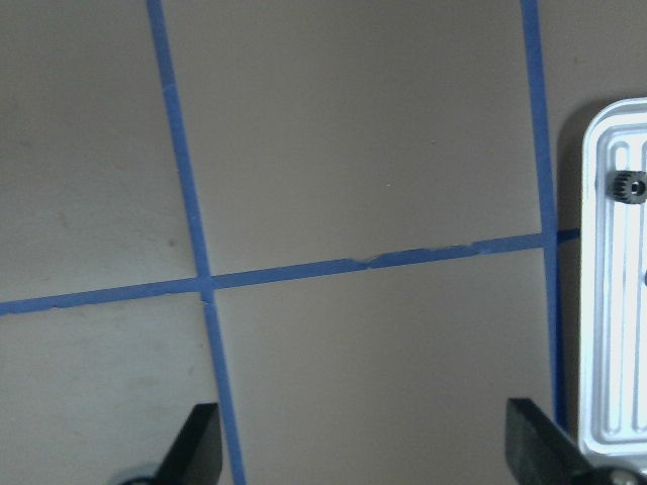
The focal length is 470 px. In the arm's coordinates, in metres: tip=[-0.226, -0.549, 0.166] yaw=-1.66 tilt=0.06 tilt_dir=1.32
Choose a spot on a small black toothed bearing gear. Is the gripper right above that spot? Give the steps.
Small black toothed bearing gear: at (630, 184)
Where the gripper would land: (357, 298)
Offset right in the image ≈ 0.179 m
Offset up in the image ≈ 0.075 m
Image right, in the arm's axes = (cos(yaw), sin(yaw)) = (cos(-1.66), sin(-1.66)) = (-0.089, -0.996)
Image up, in the arm's axes = (-sin(yaw), cos(yaw)) = (0.996, -0.089)
Move = offset right × image right + offset up × image up = 0.179 × (-0.089, -0.996) + 0.075 × (0.996, -0.089) = (0.059, -0.185) m
Goal = tip + move = (-0.226, -0.549) + (0.059, -0.185) = (-0.167, -0.734) m
Distance to move = √(0.059² + (-0.185)²) = 0.194 m
Lined up (within 0.02 m)? 0.194 ≥ 0.02, so no
